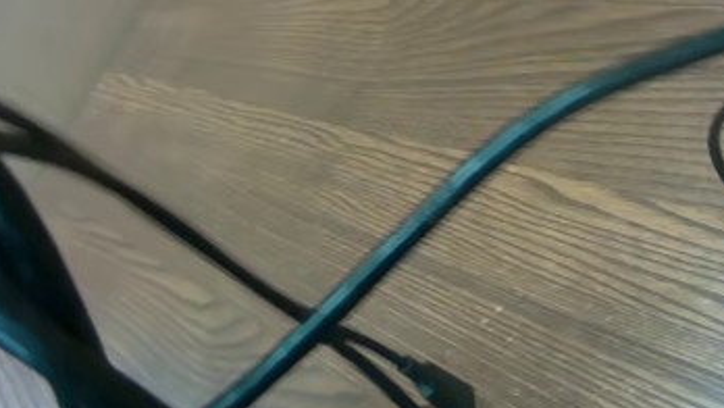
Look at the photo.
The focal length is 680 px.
Prompt: Out of point column 338, row 292 and point column 121, row 146, which is closer in?
A. point column 338, row 292
B. point column 121, row 146
Response: A.

Prompt: If I'm looking through this camera, how far away is point column 641, row 136?
A. 35.6 centimetres
B. 54.6 centimetres
C. 15.1 centimetres
D. 23.2 centimetres
Response: A.

Prompt: Using depth, how far is point column 219, row 227 from point column 144, row 163?
A. 37.1 centimetres
B. 18.4 centimetres
C. 75.1 centimetres
Response: B.

Prompt: how far away is point column 379, row 246 from point column 338, row 292
A. 4.0 centimetres
B. 2.1 centimetres
Response: A.

Prompt: Depth reading at point column 144, row 163?
A. 8.9 centimetres
B. 17.8 centimetres
C. 72.2 centimetres
D. 35.9 centimetres
Response: C.

Prompt: Where along the depth axis is point column 219, row 227, counting from the camera?
A. 41.5 centimetres
B. 29.6 centimetres
C. 81.5 centimetres
D. 58.2 centimetres
Response: D.

Prompt: I want to know how far point column 379, row 246 is from the camera.
A. 180.4 centimetres
B. 42.3 centimetres
C. 372.4 centimetres
D. 87.4 centimetres
Response: B.

Prompt: how far apart point column 121, row 146 and point column 40, row 96
A. 6.9 centimetres
B. 19.9 centimetres
C. 4.1 centimetres
D. 11.7 centimetres
Response: B.

